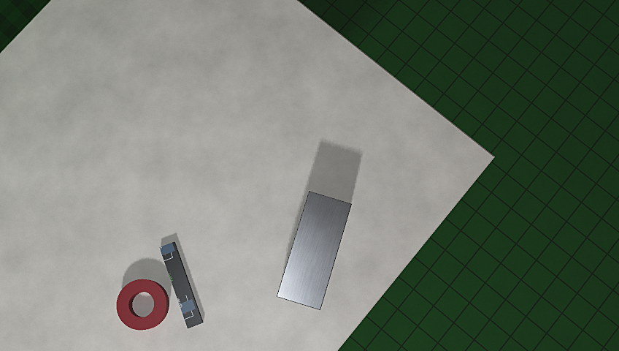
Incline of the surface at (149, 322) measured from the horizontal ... 0 deg
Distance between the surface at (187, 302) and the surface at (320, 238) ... 19.0 centimetres
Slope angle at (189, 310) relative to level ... 0 deg
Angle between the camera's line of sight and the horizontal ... 80 deg
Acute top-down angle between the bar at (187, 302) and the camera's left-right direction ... 69 deg
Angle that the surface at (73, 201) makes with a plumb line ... 90 deg
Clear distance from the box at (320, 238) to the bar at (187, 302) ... 10.0 centimetres
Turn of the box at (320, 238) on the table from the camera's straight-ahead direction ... 17 deg
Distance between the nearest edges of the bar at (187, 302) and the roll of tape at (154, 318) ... 1.1 centimetres
